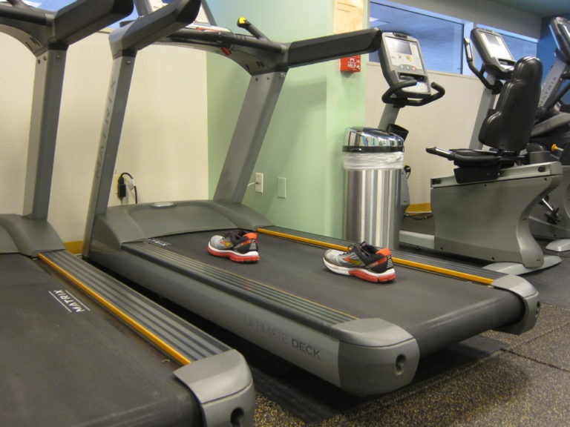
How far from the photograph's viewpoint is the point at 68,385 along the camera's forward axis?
95 cm

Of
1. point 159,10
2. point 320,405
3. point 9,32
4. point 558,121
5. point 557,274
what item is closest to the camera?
point 320,405

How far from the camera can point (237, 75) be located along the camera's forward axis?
10.8ft

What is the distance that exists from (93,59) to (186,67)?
0.65m

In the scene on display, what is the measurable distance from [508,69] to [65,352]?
129 inches

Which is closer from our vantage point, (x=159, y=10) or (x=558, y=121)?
(x=159, y=10)

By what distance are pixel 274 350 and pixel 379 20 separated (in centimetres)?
657

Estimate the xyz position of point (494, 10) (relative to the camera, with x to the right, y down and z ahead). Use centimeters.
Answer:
(290, -281, 664)

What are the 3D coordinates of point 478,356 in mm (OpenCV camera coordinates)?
(677, 501, 1686)

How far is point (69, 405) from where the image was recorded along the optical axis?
2.87 ft

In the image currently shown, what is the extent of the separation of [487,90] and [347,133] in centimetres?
140

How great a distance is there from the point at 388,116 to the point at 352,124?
0.47m

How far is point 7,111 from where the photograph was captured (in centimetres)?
275

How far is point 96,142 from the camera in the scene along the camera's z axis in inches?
121

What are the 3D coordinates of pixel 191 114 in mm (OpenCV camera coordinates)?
(-673, -716, 3479)

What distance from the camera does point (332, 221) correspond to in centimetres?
288

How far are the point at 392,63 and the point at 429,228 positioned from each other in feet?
5.12

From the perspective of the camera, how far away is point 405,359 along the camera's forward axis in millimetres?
1171

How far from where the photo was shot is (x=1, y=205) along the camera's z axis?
9.21 ft

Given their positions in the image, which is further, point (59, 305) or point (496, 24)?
point (496, 24)

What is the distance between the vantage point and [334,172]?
9.29 feet

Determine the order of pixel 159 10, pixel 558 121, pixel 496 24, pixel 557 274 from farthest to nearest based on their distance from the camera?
pixel 496 24 > pixel 558 121 > pixel 557 274 > pixel 159 10

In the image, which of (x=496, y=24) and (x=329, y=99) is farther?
(x=496, y=24)
